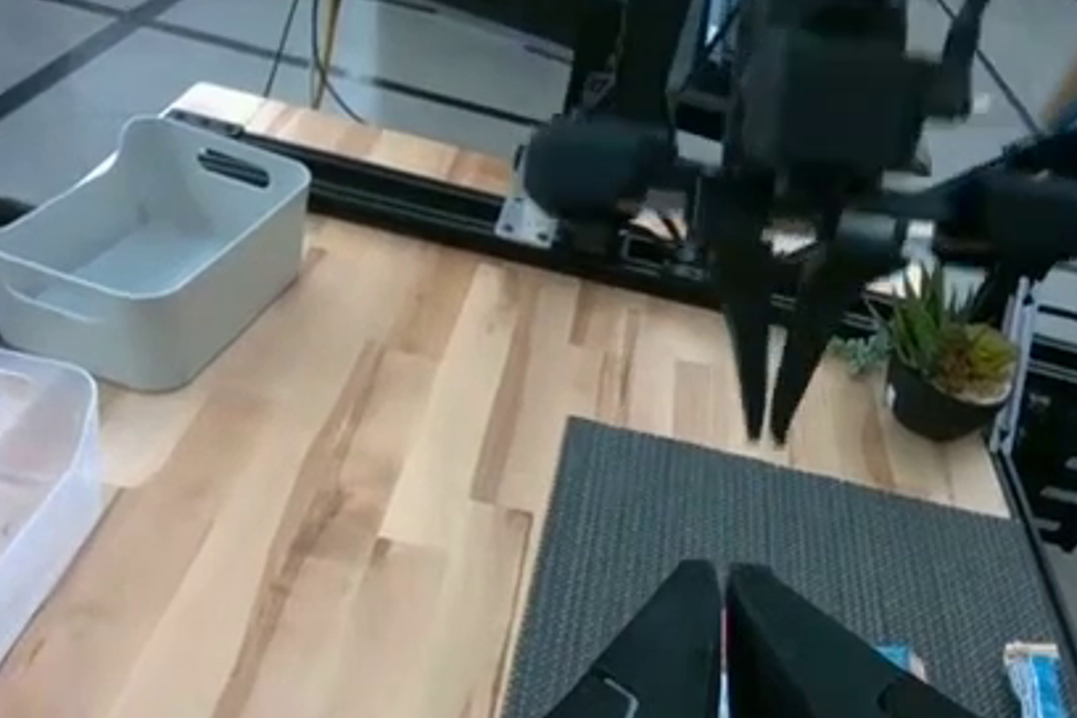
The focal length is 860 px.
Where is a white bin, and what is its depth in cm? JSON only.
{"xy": [157, 265], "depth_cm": 62.2}
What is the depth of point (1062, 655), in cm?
56.6
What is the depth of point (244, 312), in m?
0.584
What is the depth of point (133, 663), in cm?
41.2
